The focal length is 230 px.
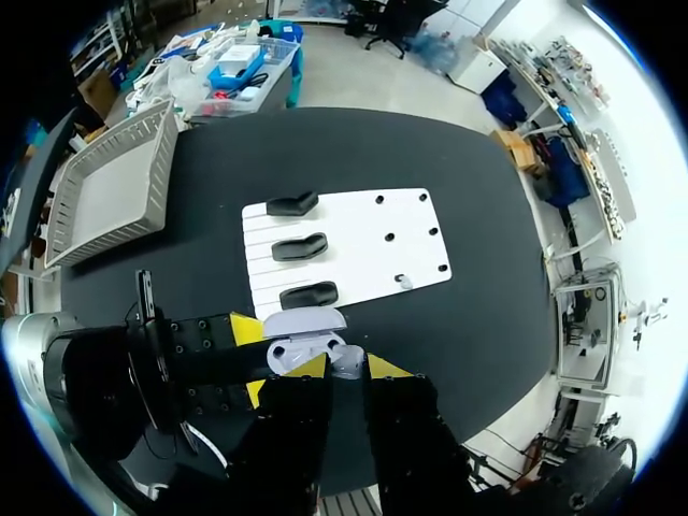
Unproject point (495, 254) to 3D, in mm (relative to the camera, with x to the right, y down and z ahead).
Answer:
(296, -32, 390)

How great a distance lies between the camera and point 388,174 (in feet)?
1.170

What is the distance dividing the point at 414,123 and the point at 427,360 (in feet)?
1.532

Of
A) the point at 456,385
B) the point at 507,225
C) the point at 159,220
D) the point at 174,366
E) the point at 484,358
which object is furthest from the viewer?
the point at 507,225

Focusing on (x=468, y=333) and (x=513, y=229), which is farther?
(x=513, y=229)

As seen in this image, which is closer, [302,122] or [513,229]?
[302,122]

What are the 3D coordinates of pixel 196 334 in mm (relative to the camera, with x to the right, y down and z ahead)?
(-93, 40, 112)

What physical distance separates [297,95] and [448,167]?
1175 mm

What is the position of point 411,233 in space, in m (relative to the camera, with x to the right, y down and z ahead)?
(0.096, -0.056, 0.339)

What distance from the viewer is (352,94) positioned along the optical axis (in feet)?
4.392

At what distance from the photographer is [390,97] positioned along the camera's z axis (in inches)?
56.02

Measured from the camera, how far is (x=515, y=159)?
4.676ft

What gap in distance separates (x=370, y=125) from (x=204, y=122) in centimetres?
46.3

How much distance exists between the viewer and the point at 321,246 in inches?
10.60

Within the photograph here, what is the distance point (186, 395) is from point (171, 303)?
0.211m

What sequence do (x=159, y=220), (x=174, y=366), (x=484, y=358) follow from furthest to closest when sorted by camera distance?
(x=484, y=358) → (x=159, y=220) → (x=174, y=366)

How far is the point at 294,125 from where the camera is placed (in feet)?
1.095

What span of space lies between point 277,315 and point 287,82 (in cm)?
81.5

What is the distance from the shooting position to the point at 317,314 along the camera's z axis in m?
0.120

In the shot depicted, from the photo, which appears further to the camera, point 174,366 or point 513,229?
point 513,229

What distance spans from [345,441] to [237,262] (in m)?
0.309

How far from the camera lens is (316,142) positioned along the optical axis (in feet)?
1.106

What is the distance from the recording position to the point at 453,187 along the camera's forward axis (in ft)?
1.274
